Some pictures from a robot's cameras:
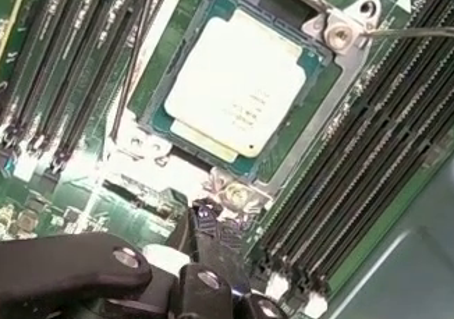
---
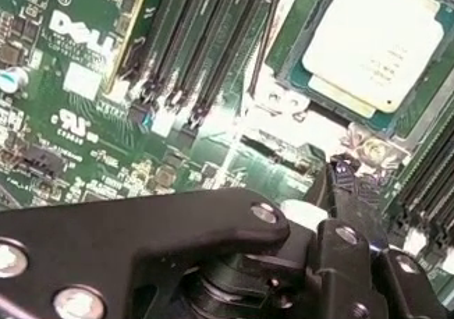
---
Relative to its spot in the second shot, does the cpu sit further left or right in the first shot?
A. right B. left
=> B.
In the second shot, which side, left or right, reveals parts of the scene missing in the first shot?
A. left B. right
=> A.
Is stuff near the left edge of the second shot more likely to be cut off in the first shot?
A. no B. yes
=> B.
